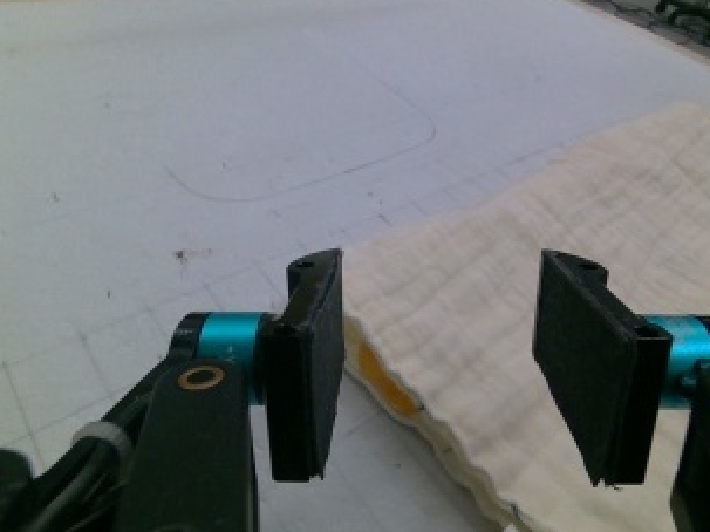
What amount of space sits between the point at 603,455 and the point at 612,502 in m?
0.09

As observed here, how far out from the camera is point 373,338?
17.1 cm

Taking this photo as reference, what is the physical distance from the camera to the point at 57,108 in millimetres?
244

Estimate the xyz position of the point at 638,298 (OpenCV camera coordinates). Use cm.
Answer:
(11.8, 1.4, 20.3)

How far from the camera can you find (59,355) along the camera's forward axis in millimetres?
154

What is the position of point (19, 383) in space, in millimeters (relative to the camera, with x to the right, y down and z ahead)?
(-92, 32, 147)

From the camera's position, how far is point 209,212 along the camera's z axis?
207 millimetres

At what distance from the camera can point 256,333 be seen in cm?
8.0

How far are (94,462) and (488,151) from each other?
24.9 cm

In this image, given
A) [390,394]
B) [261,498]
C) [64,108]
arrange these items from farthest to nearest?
1. [64,108]
2. [390,394]
3. [261,498]

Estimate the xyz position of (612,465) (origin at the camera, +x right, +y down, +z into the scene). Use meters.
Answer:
(0.038, 0.029, 0.072)

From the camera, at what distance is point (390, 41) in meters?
0.36

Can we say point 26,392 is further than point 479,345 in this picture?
No

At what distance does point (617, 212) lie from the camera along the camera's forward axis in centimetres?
24.7

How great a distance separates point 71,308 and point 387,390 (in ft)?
0.34

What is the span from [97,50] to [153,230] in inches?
6.19

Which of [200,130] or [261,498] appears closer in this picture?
[261,498]

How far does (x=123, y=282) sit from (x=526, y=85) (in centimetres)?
28.8

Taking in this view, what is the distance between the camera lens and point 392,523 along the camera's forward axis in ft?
0.43

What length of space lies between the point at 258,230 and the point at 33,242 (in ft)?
0.25

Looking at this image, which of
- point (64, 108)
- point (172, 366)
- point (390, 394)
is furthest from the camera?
point (64, 108)

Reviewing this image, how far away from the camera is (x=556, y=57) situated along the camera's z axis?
1.282 feet

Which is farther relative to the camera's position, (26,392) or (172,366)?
(26,392)
